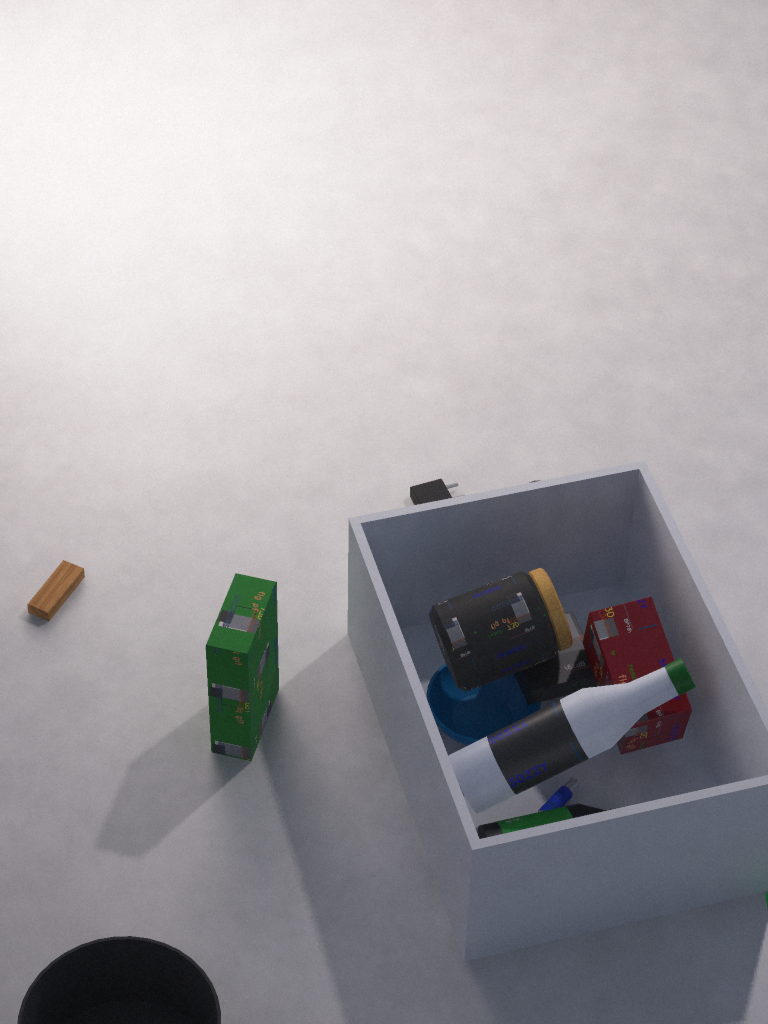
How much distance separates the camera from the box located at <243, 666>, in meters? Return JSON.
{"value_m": 2.30}
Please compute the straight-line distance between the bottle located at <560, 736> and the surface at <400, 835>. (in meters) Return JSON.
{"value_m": 0.19}
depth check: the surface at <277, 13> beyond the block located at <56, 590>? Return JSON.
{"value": true}
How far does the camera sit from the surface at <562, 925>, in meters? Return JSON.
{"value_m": 2.26}
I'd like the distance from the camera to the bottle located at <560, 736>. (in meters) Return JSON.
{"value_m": 2.27}
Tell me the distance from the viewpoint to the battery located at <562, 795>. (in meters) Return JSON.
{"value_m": 2.36}
